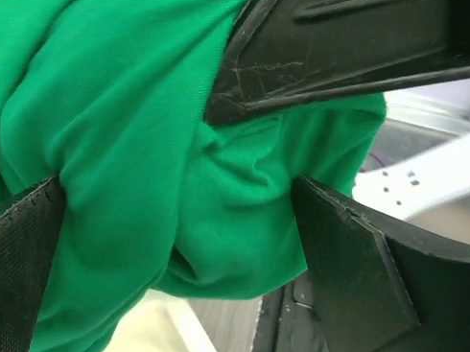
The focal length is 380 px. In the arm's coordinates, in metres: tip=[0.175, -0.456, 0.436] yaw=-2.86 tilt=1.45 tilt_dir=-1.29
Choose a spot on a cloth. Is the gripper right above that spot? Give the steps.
Cloth: pixel (72, 68)
Spot straight below the gripper: (183, 179)
Error right in the image ≈ -0.033 m
Error up in the image ≈ 0.009 m
Image right, in the arm's axes = (cos(yaw), sin(yaw)) = (cos(-2.86), sin(-2.86)) = (-0.961, -0.278)
Image up, in the arm's axes = (-sin(yaw), cos(yaw)) = (0.278, -0.961)
Move = error right × image right + error up × image up = -0.033 × (-0.961, -0.278) + 0.009 × (0.278, -0.961) = (0.034, 0.001) m
Target = tip + move = (0.175, -0.456) + (0.034, 0.001) = (0.209, -0.455) m
Length of the move = √(0.034² + 0.001²) = 0.034 m
Lined up (within 0.02 m)? 0.034 ≥ 0.02, so no
